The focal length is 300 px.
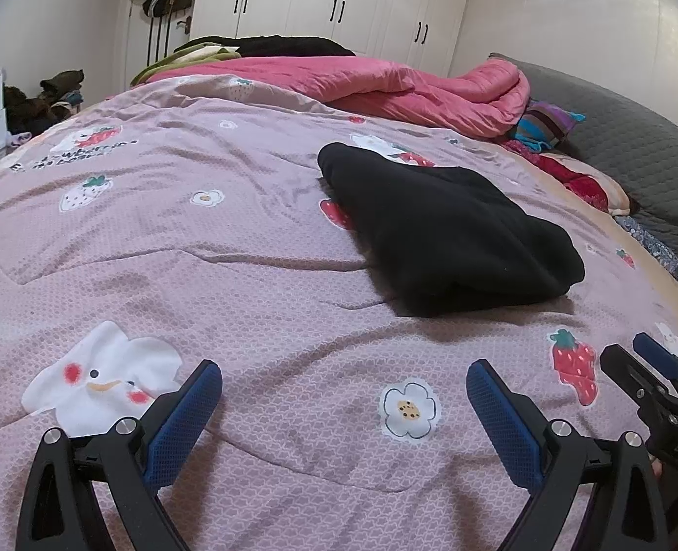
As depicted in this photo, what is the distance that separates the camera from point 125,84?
81.23 inches

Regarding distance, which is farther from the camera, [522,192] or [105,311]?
[522,192]

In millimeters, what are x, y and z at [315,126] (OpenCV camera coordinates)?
(-45, -285, 527)

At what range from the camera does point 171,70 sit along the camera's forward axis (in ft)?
2.271

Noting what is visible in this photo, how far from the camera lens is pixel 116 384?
4.05 inches

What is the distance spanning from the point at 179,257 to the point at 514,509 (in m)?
0.251

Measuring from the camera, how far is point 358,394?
0.439 feet

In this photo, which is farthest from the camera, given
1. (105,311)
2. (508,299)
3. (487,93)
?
(487,93)

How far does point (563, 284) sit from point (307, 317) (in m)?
0.225

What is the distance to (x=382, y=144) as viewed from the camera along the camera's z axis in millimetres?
525

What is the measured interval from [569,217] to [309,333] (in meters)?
0.563

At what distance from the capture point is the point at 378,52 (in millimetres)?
2122

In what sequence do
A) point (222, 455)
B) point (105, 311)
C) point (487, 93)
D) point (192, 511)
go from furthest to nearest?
point (487, 93), point (105, 311), point (222, 455), point (192, 511)

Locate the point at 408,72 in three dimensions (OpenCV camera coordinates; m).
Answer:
(0.254, -0.750, 0.912)

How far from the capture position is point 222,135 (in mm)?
382

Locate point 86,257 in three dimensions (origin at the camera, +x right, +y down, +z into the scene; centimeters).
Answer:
(-18.6, -1.4, 16.4)

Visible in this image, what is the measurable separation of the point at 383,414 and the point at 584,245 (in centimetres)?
49.0

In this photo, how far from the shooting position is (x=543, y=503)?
0.038 metres

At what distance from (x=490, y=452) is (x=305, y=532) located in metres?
0.095

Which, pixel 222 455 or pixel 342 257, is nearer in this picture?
pixel 222 455

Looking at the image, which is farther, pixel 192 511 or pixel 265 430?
pixel 265 430

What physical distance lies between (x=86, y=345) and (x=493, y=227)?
269 mm

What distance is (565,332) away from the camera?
19.8 centimetres
